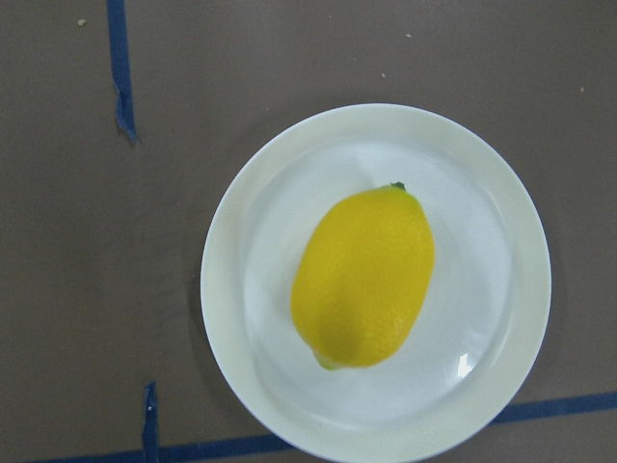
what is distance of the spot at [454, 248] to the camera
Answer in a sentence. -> That's 250 mm.
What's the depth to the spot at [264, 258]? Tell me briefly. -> Depth: 243 mm.
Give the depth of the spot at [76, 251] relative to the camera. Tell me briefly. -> Roughly 244 mm.
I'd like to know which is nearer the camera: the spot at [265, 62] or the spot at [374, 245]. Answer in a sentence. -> The spot at [374, 245] is nearer the lens.
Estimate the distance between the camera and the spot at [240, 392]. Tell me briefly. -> Somewhere near 231 mm.
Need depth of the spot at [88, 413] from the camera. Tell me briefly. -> 243 mm from the camera.
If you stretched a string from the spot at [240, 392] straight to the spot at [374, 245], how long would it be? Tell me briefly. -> Somewhere around 106 mm.
